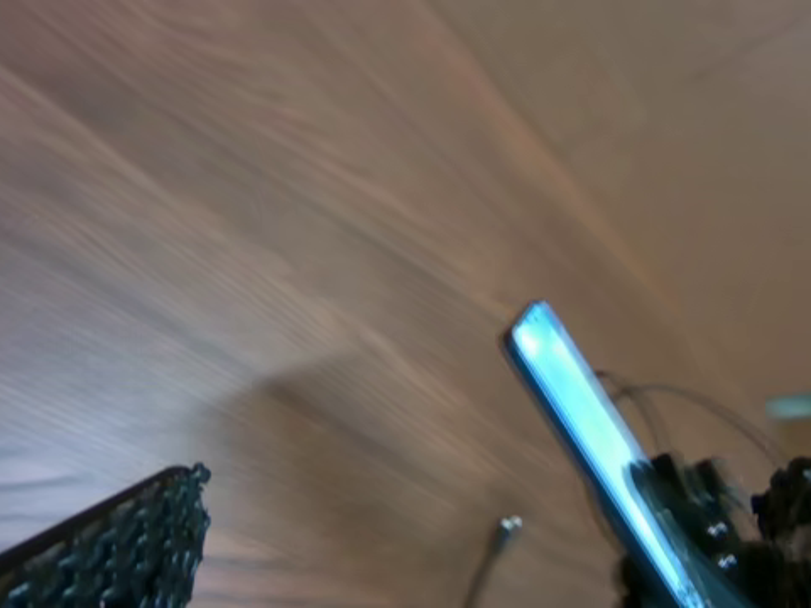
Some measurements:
With a tolerance of 0.04 metres, is the gripper pointed at the phone @ <553, 369>? (yes/no)
no
Determine if the end effector, advanced 0.064 metres along its pointing direction, would still be short of the phone @ <553, 369>. (yes/no)
yes
